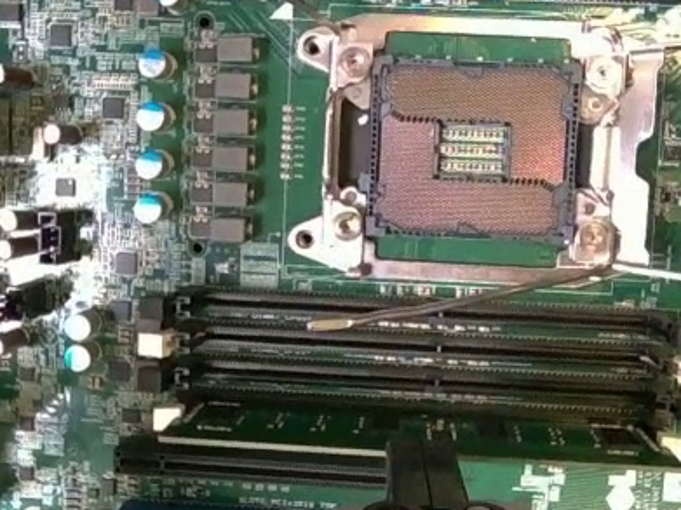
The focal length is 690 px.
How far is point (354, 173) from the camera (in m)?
0.200
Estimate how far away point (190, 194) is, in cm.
20.3
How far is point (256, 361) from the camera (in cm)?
20.3
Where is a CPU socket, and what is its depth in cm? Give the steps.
Pixel: (465, 154)
Edge pixels: (324, 142), (634, 158)
Apparent span = sqrt((634 - 324)^2 + (158 - 142)^2) = 310 px
Real span ≈ 8.6 cm
Distance = focal length * real span / apparent span = 690 * 8.6 / 310 = 19.1 cm
